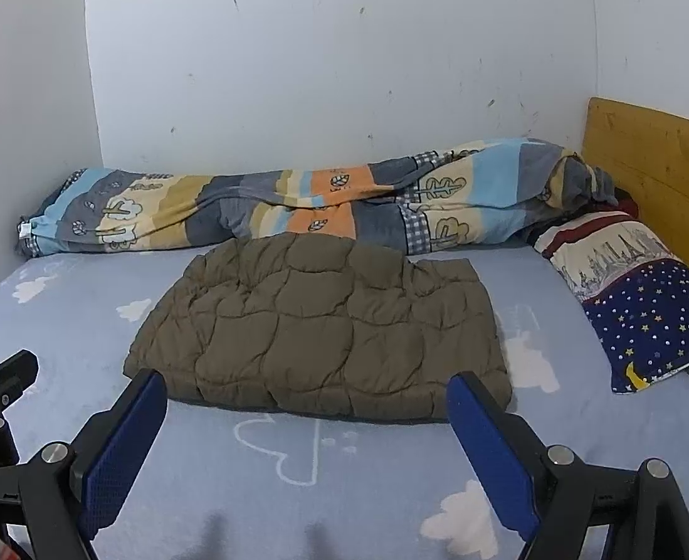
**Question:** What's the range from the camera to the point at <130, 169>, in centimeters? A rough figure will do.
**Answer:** 135 centimeters or so.

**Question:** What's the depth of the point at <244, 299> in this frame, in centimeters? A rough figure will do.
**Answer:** I'd estimate 55 centimeters.

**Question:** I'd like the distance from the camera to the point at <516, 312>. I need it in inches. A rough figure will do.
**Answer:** Looks like 27 inches.

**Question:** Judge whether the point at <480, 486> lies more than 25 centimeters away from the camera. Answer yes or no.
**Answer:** yes

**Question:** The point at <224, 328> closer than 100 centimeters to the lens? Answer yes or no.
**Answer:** yes

